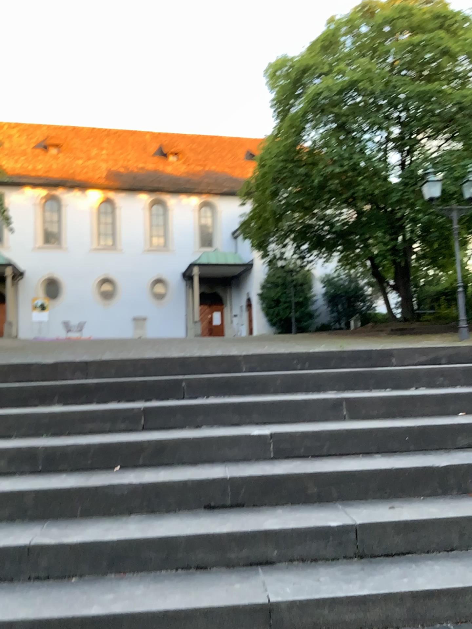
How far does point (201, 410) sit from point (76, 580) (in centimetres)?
134

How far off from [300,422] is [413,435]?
65 cm

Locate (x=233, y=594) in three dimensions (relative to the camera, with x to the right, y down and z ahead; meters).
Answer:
(-0.01, 1.06, 1.94)

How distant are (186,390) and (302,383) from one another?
2.60 ft

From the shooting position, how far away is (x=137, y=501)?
2.52 m

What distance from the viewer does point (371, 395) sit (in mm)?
3387

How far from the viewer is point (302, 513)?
94.6 inches

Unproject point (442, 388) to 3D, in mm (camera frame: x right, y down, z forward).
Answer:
(1355, 526, 3439)

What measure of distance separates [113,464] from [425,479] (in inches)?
63.3

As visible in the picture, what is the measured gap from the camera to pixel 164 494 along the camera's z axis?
2.56 meters

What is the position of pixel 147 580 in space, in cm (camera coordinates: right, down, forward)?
(-35, 109, 211)

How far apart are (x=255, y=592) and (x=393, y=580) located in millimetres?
538

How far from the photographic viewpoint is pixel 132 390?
3541mm

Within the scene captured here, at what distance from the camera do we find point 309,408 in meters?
3.32

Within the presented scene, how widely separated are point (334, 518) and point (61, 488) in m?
1.33

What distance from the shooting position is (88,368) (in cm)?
382

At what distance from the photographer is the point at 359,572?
6.90 ft

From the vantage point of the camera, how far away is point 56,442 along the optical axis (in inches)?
116
